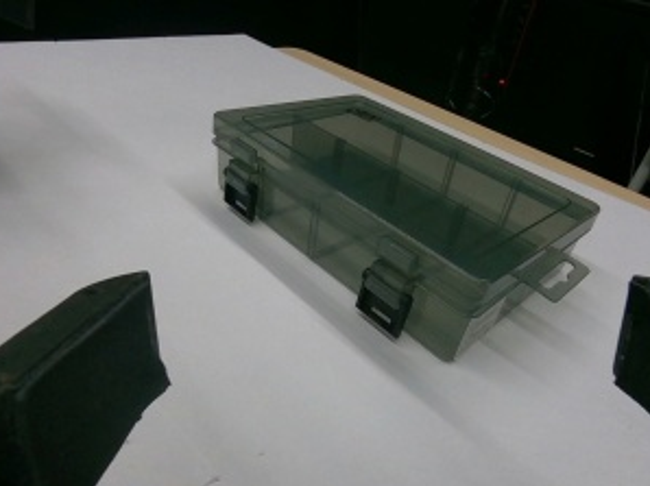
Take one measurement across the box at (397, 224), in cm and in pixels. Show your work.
Physical size ≈ 21.0 cm
Endpoints: (215, 141), (558, 298)
Size in pixels = √((558 - 215)² + (298 - 141)²) = 377 px
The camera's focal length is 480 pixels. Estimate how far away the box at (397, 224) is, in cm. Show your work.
Distance from the camera = focal length · physical size / size in pixels = 480 · 21.0 / 377 = 26.7 cm
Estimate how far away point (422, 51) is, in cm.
176.4
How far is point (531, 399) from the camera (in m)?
0.21
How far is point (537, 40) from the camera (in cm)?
176.4
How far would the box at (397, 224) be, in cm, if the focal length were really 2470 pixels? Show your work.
Distance from the camera = focal length · physical size / size in pixels = 2470 · 21.0 / 377 = 137.6 cm
